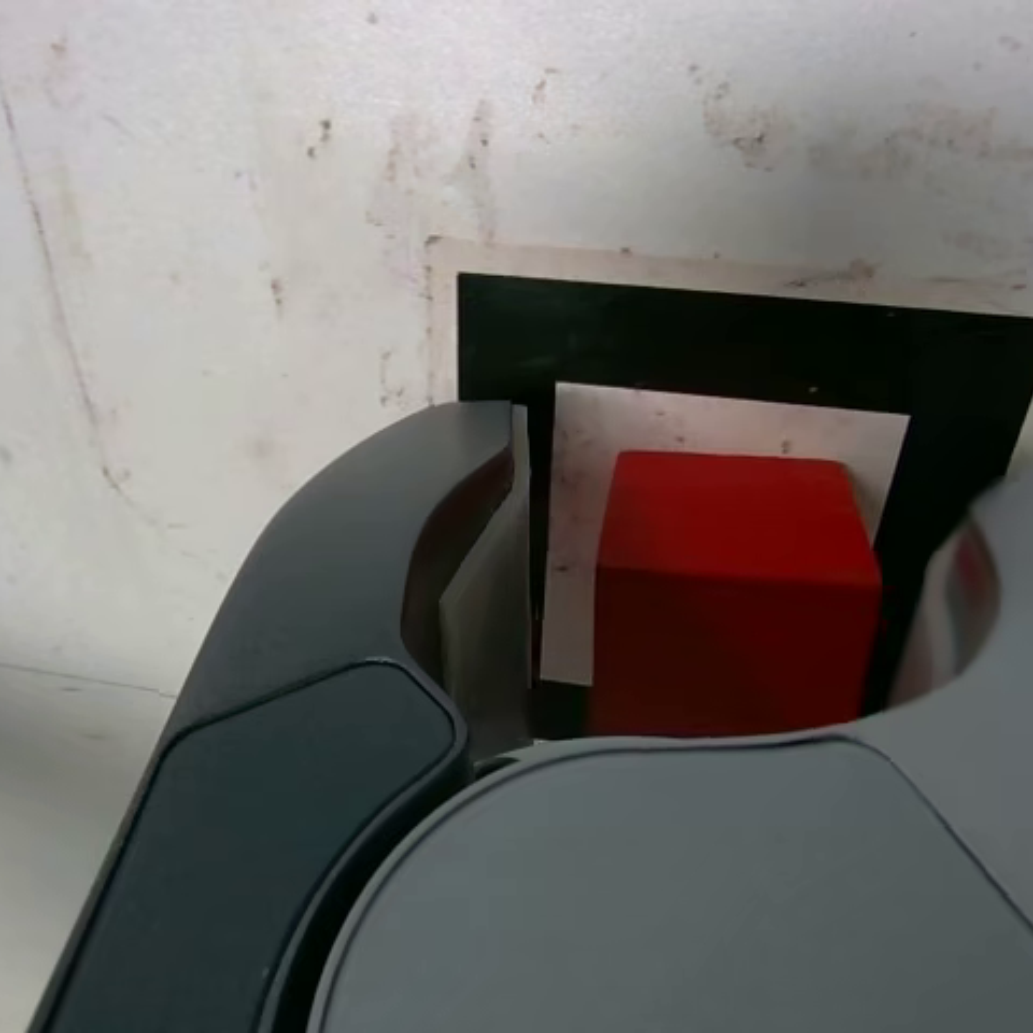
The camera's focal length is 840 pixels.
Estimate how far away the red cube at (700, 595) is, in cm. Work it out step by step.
Physical span ≈ 3.9 cm
Edge pixels: (596, 591), (878, 604)
Span in the image = sqrt((878 - 596)^2 + (604 - 591)^2) = 282 px
Depth = focal length * physical span / span in the image = 840 * 3.9 / 282 = 11.6 cm
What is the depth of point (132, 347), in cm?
16.4
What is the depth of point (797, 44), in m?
0.118
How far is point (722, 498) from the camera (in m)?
0.138
